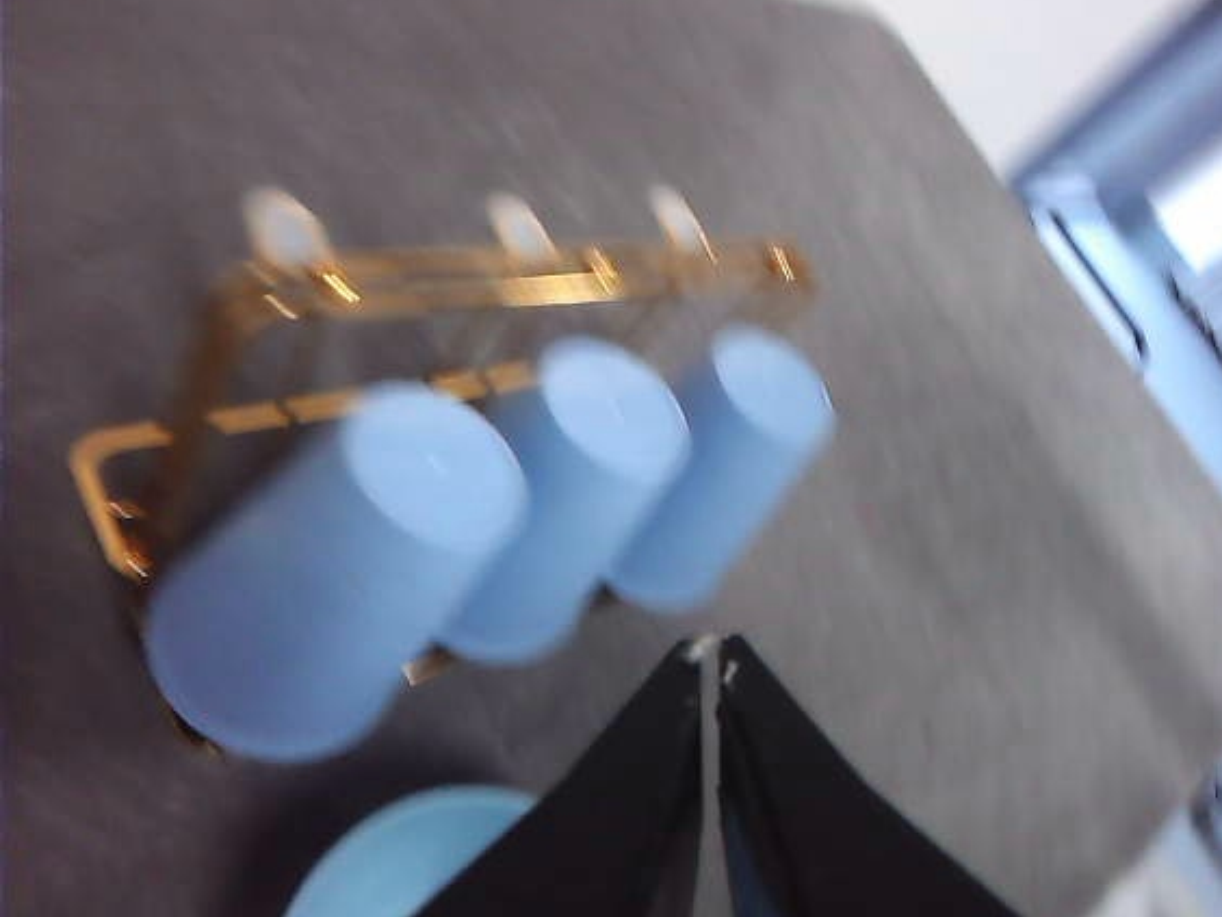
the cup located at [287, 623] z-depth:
282 millimetres
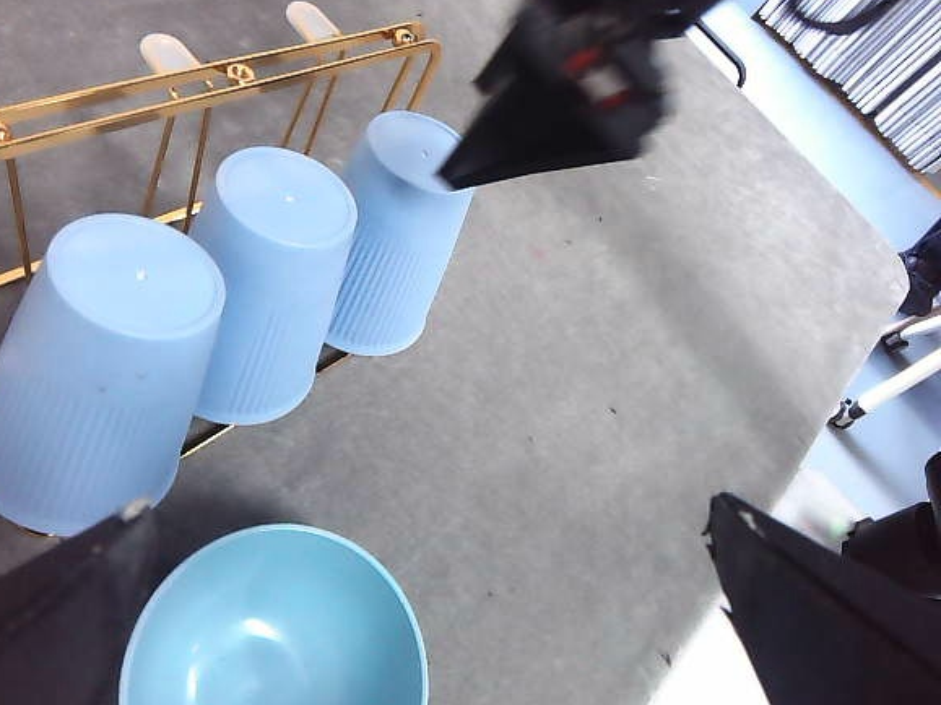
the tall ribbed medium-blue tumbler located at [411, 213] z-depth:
339 millimetres
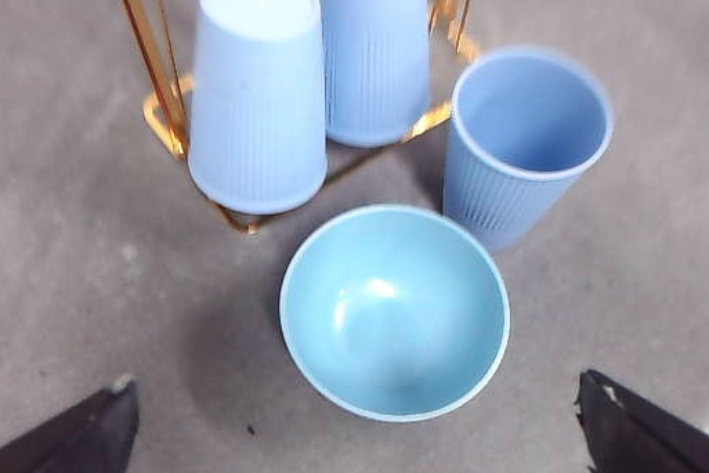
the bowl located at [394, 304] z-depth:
381 millimetres
